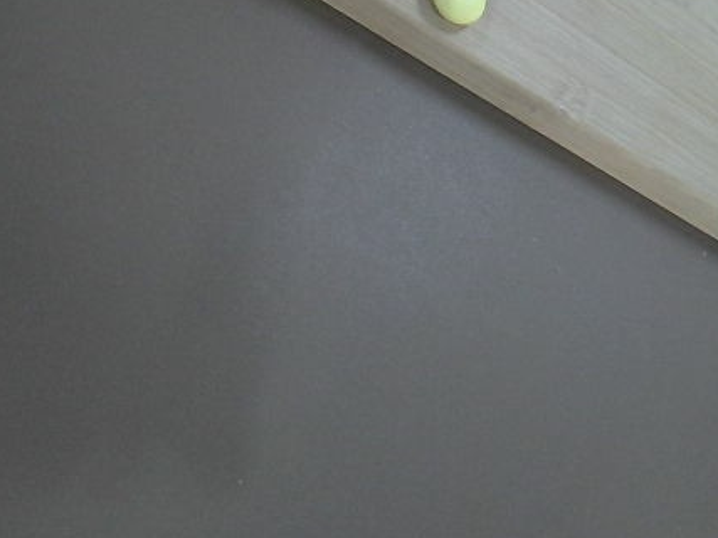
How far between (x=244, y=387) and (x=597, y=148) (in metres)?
0.17

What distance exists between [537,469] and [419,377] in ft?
0.18

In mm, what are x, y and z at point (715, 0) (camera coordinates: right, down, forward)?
(165, -124, 361)

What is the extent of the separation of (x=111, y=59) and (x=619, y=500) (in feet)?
0.77

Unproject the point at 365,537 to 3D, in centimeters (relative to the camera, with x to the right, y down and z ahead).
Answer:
(0.2, 8.4, 24.5)

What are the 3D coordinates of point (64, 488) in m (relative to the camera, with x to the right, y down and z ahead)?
(-0.080, 0.060, 0.213)

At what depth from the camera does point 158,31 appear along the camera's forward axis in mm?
258

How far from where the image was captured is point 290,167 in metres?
0.27

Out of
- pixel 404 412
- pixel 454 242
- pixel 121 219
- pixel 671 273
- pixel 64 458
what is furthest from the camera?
pixel 671 273

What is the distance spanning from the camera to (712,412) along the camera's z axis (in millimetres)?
320

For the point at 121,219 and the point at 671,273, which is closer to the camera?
the point at 121,219

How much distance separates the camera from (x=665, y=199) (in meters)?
0.33

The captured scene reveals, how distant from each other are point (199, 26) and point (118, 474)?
0.485 ft

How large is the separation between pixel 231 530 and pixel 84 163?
118mm

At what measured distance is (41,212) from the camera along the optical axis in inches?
8.97

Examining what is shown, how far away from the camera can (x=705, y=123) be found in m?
0.34

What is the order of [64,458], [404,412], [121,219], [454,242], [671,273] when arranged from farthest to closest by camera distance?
1. [671,273]
2. [454,242]
3. [404,412]
4. [121,219]
5. [64,458]

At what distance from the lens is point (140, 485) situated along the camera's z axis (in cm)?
22.1

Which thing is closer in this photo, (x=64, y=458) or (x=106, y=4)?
(x=64, y=458)

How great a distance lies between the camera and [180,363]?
234 millimetres

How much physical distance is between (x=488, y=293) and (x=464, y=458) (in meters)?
0.06

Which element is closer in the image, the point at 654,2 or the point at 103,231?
the point at 103,231

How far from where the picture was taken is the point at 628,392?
30.4cm
